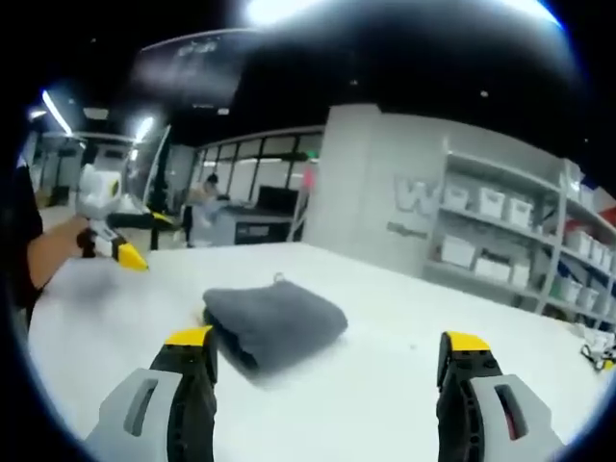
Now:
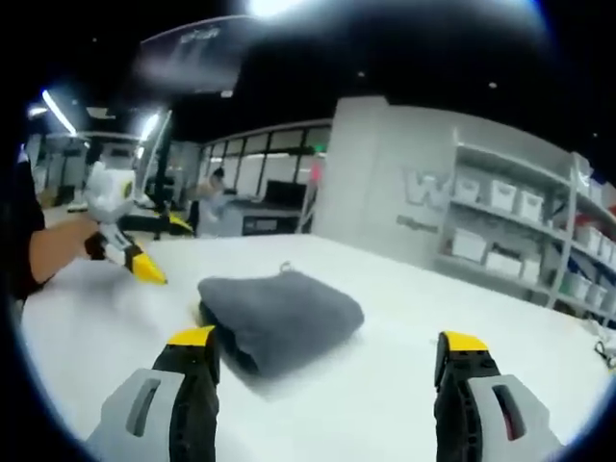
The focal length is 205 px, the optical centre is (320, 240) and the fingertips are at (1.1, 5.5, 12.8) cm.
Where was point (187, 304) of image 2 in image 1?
[190, 311]
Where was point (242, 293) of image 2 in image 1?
[241, 302]
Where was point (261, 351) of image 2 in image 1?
[261, 352]
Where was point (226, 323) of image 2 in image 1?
[230, 329]
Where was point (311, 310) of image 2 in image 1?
[302, 317]
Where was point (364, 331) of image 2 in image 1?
[349, 336]
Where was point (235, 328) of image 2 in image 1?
[238, 332]
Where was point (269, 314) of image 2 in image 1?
[266, 320]
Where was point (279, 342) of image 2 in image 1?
[275, 345]
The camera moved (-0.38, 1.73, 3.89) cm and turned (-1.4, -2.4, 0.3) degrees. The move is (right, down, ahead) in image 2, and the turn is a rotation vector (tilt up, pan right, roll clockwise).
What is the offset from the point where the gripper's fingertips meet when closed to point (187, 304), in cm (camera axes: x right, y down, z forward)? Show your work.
Match in image 1: (190, 311)
Lens distortion: too large to triangulate
Depth ≈ 26.3 cm
Right of the camera ≈ -21.3 cm
Down from the camera ≈ 10.2 cm
Offset = (right, down, depth) − fingertips = (-21.3, 10.2, 26.3) − (1.1, 5.5, 12.8) = (-22.4, 4.7, 13.5) cm
Would the fingertips close on that exact spot? no
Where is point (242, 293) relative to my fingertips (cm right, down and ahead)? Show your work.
Match in image 1: (241, 302)
Lens distortion: too large to triangulate
Depth ≈ 24.2 cm
Right of the camera ≈ -10.1 cm
Down from the camera ≈ 6.7 cm
Offset = (right, down, depth) − fingertips = (-10.1, 6.7, 24.2) − (1.1, 5.5, 12.8) = (-11.2, 1.2, 11.4) cm
Would the fingertips close on that exact spot? no
